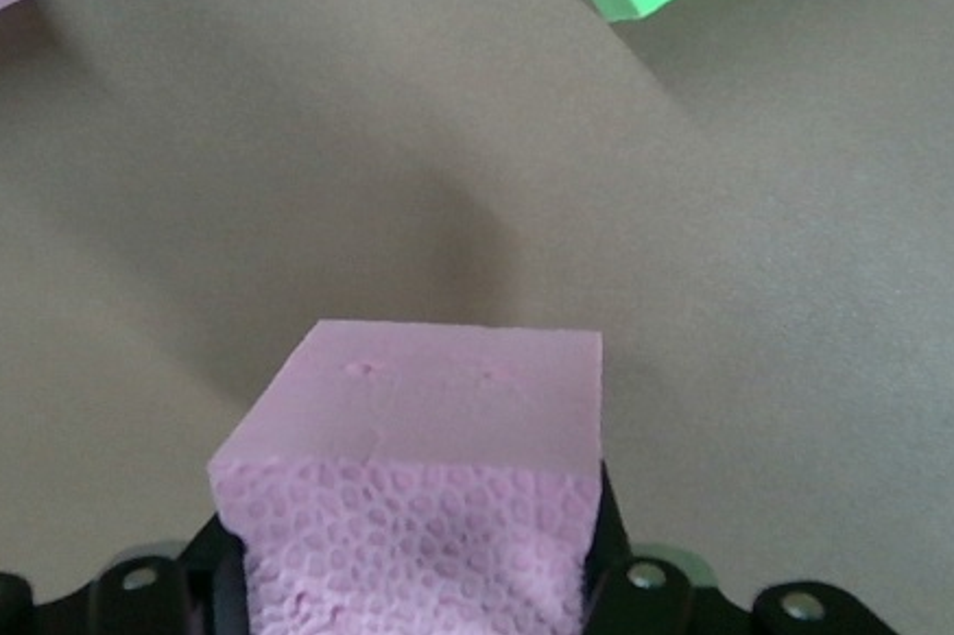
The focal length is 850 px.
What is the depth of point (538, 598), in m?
0.126
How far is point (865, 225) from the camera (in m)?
0.212
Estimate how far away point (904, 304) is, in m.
0.216
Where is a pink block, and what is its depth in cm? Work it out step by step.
Position in the image: (409, 481)
Edge pixels: (225, 524), (592, 524)
Apparent span = 592 − 225 = 367 px
Physical span ≈ 5.6 cm
Depth = focal length × physical span ÷ apparent span = 850 × 5.6 ÷ 367 = 13.0 cm
